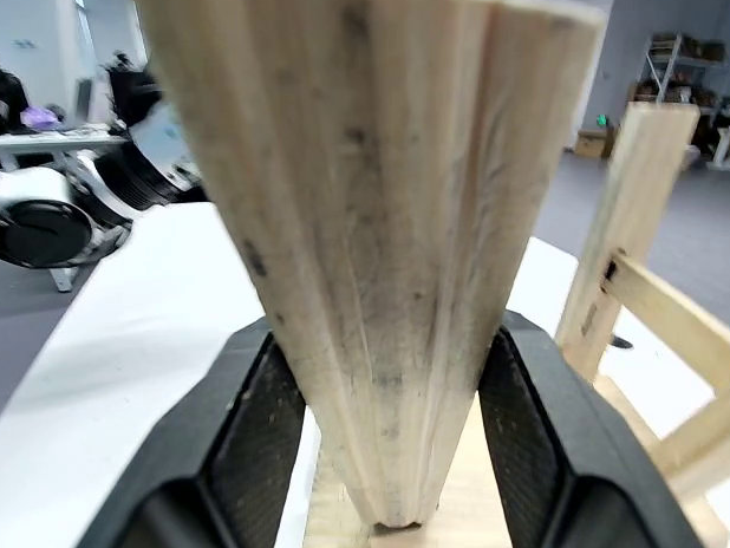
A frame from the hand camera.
depth from camera for pixel column 651, row 411
Answer in cm. Roughly is fine. Number only.
=> 28
Tell me the distance from the camera to pixel column 415, row 469. Answer in cm. Roughly is fine. Number only.
=> 11
What depth would a depth sensor at the camera report for pixel column 67, row 162 (cm)? Roughly is fine. Number only.
=> 33
Need depth of pixel column 392, row 393 from the camera. Answer in cm. Roughly is fine. Number only.
=> 8
Which lies at the greater depth: pixel column 102, row 279 or pixel column 39, row 396?
=> pixel column 102, row 279
